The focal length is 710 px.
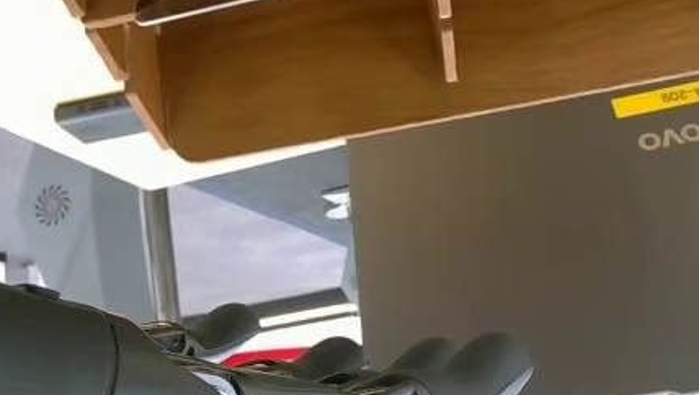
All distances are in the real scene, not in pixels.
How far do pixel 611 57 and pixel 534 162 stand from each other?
13.4 centimetres

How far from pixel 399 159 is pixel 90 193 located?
4.235 ft

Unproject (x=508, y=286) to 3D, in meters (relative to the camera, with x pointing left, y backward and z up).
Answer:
(-0.075, -0.336, -0.042)

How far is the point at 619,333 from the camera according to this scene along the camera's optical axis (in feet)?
1.020

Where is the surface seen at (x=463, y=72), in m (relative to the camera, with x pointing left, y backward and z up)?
(-0.039, -0.239, 0.043)

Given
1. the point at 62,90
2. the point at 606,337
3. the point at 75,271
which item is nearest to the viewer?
the point at 606,337

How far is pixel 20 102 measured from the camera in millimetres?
488

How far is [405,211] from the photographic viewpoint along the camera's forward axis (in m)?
0.372

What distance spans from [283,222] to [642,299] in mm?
3512

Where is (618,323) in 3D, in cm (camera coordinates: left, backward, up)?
(-11.8, -31.3, -5.6)

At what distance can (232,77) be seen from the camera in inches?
9.87

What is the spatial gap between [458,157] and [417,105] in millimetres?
146

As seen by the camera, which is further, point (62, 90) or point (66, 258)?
point (66, 258)

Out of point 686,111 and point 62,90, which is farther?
point 62,90

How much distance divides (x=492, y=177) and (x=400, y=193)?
49 mm

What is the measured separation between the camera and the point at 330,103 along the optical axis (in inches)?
9.55

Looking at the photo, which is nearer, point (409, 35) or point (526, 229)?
point (409, 35)

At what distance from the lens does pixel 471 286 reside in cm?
34.2

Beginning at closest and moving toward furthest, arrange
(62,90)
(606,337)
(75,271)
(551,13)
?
(551,13)
(606,337)
(62,90)
(75,271)

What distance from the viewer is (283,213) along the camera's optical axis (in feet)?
12.247

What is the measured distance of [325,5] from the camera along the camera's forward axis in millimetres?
254

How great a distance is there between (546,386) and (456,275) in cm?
6.7

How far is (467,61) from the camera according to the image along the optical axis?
0.240 m
